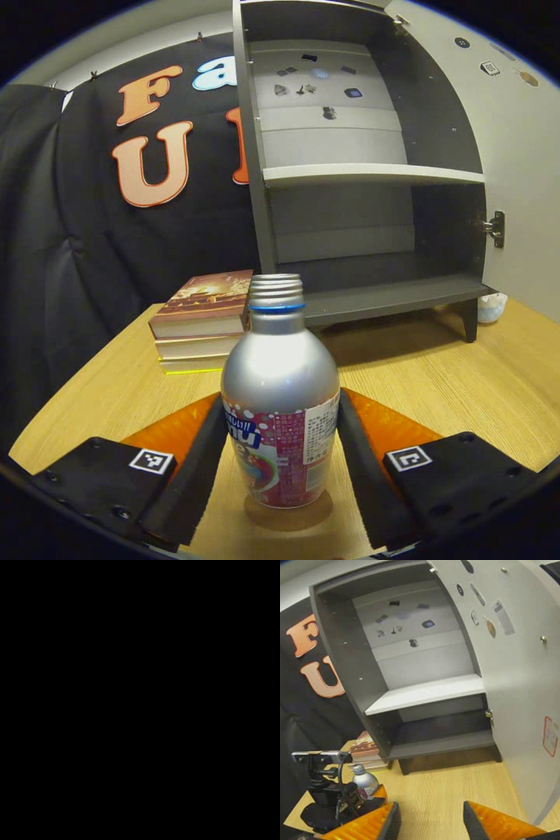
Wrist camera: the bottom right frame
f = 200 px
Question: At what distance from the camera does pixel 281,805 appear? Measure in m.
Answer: 1.110 meters

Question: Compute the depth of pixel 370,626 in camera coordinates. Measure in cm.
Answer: 91.7 centimeters

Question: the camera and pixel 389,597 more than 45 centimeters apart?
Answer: yes

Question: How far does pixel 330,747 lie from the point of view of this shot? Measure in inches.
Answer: 54.1 inches

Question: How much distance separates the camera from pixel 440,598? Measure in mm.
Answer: 858 millimeters

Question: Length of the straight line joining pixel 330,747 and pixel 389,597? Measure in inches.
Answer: 48.5 inches

